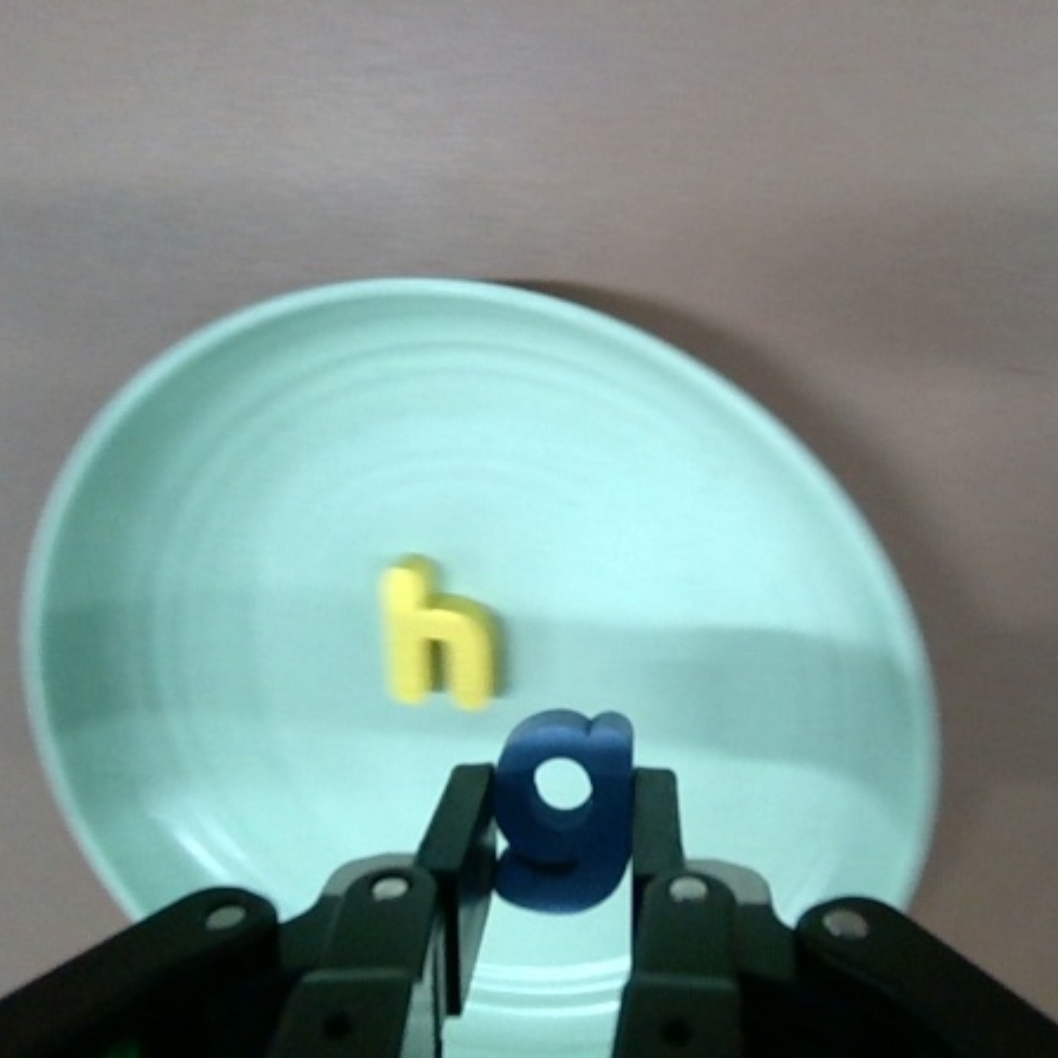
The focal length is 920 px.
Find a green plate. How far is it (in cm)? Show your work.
Location: (676, 572)
Edges: (27, 596), (903, 599)
Size in pixels = √((903 − 27)² + (599 − 596)²) = 876 px
Physical size ≈ 18.5 cm
Distance from the camera = focal length × physical size ÷ size in pixels = 920 × 18.5 ÷ 876 = 19.4 cm
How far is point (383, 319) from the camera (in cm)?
18.1
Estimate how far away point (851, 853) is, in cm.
19.7
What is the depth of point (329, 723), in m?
0.23
